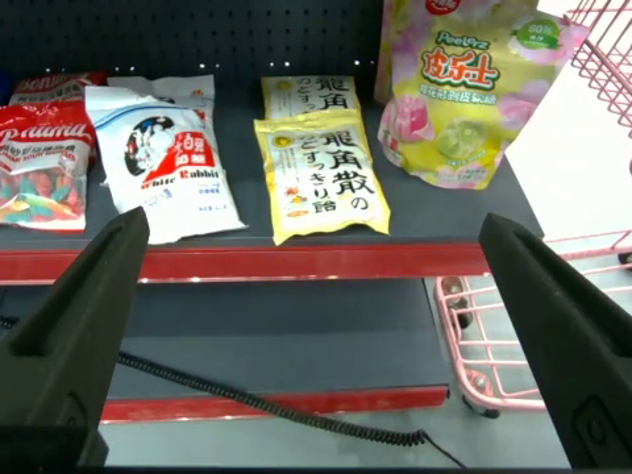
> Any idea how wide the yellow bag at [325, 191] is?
11.9 centimetres
